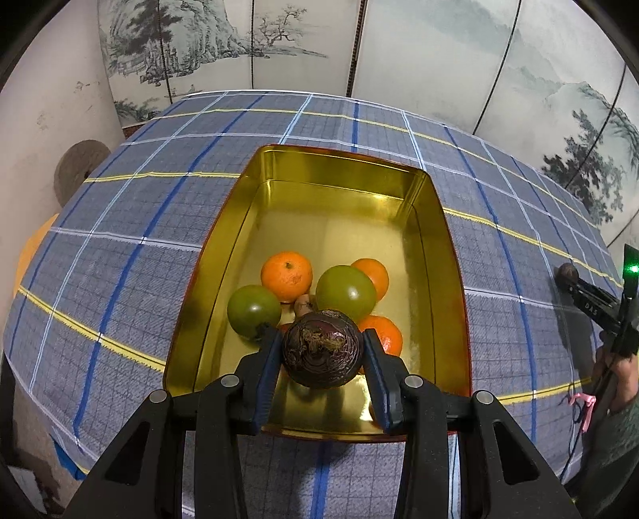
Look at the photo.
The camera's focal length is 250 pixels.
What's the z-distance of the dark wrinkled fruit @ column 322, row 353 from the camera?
10.0 centimeters

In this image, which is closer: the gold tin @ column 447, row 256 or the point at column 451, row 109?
the gold tin @ column 447, row 256

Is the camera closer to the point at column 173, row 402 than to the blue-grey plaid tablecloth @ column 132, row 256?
yes

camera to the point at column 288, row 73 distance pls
73.3 centimeters

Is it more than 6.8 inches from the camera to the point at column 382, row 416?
no

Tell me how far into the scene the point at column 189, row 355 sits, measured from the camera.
13.3 centimeters

